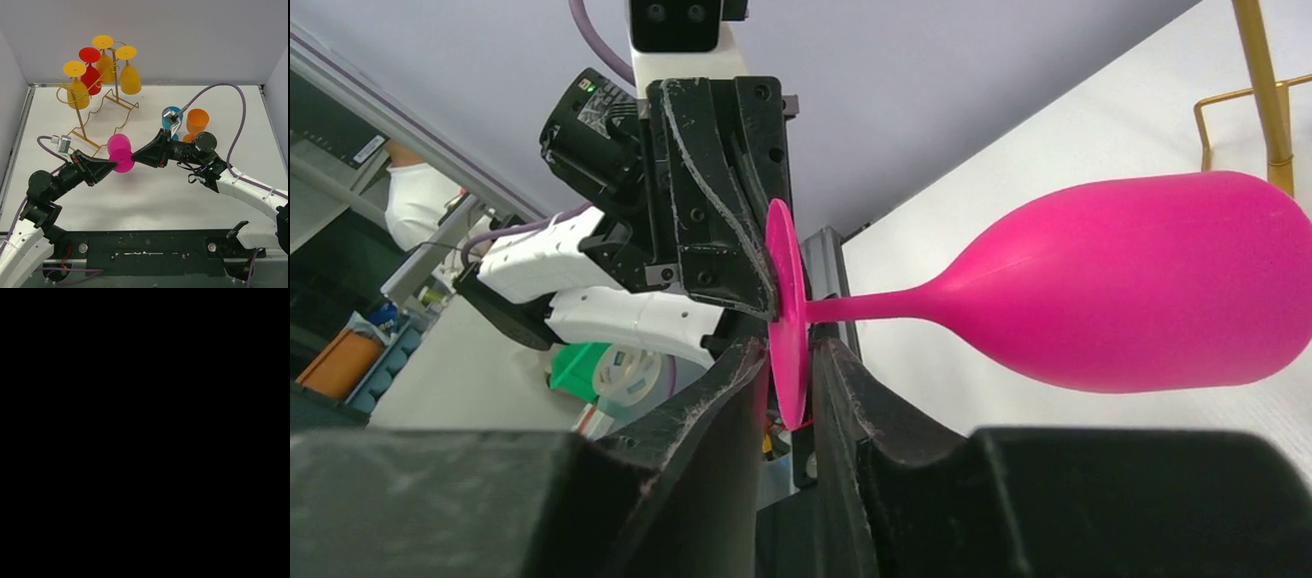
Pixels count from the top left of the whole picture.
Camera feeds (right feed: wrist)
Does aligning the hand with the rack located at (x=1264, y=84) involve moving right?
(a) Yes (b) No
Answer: (a) Yes
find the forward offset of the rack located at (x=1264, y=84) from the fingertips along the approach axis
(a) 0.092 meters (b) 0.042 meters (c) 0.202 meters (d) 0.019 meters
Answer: (c) 0.202 meters
